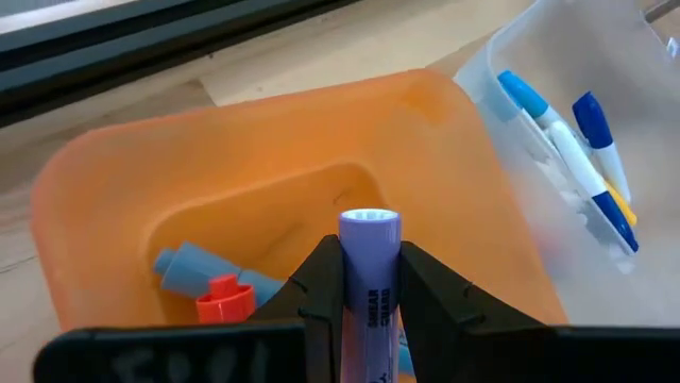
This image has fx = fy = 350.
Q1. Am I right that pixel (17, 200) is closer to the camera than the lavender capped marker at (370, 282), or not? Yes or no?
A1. No.

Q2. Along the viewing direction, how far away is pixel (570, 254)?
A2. 0.202 meters.

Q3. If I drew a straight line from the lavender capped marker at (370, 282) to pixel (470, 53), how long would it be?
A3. 0.188 meters.

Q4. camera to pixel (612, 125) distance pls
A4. 0.239 meters.

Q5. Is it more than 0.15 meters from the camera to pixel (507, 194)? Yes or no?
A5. No.

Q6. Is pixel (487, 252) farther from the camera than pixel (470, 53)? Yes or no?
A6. No.

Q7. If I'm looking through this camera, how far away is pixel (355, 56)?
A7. 0.189 meters.

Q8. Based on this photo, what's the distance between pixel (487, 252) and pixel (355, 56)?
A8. 0.123 meters.

